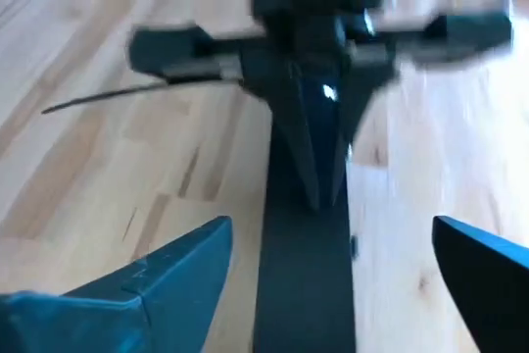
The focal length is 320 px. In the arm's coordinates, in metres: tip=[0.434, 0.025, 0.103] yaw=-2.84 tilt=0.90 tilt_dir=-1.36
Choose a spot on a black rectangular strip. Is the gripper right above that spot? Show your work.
Black rectangular strip: pixel (304, 304)
Spot straight below the gripper: (303, 290)
Gap right in the picture ~ 0.000 m
Gap up in the picture ~ -0.009 m
Picture right, in the arm's axes = (cos(yaw), sin(yaw)) = (cos(-2.84), sin(-2.84)) = (-0.955, -0.297)
Picture up, in the arm's axes = (-sin(yaw), cos(yaw)) = (0.297, -0.955)
Move = gap right * picture right + gap up * picture up = 0.000 * (-0.955, -0.297) + (-0.009) * (0.297, -0.955) = (-0.003, 0.009) m
Target = tip + move = (0.434, 0.025) + (-0.003, 0.009) = (0.431, 0.034) m
Distance to move = sqrt((-0.003)**2 + 0.009**2) = 0.009 m
Lined up (within 0.02 m)? 0.009 < 0.02, so yes
